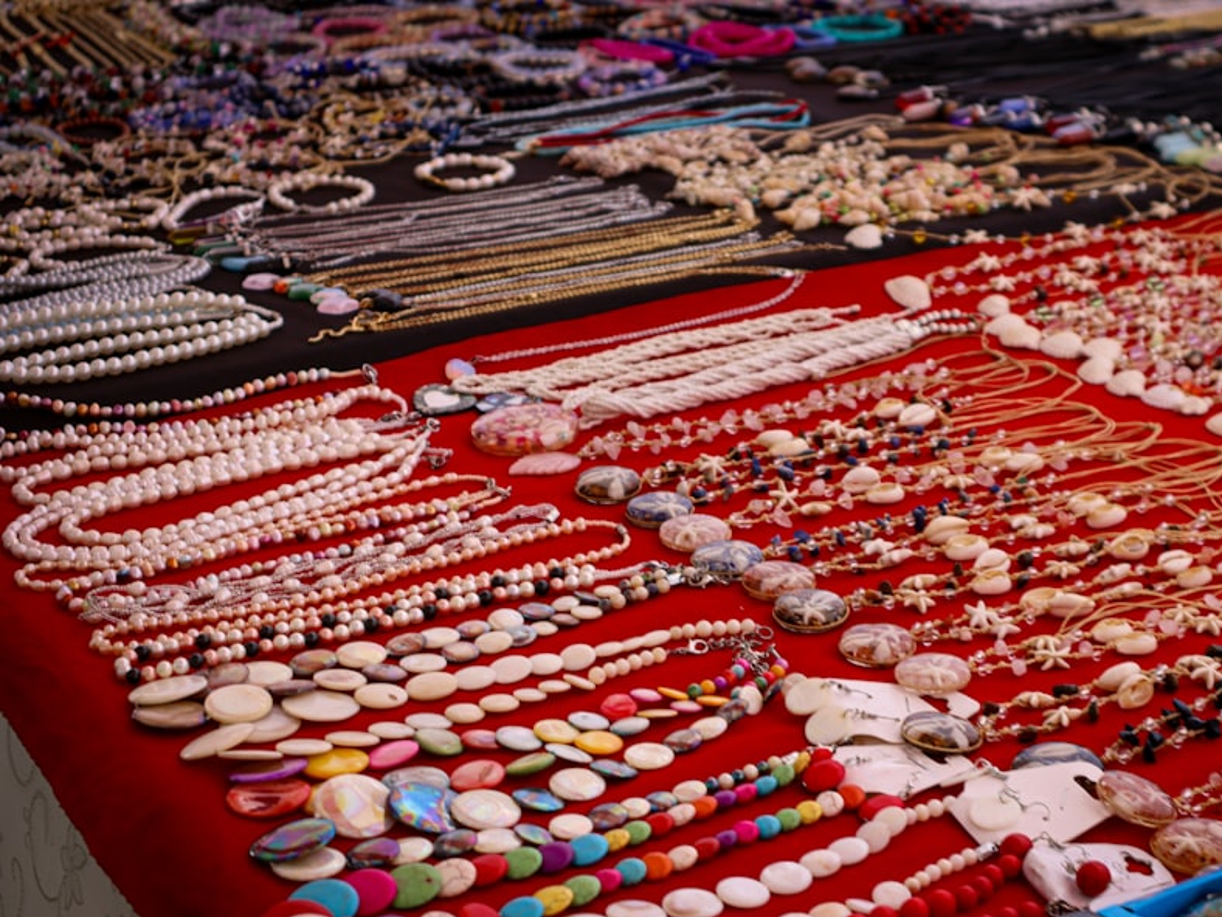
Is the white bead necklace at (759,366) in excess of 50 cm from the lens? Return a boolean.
true
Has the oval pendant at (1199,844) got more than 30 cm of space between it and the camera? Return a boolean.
true
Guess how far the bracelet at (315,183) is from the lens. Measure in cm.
118.5 cm
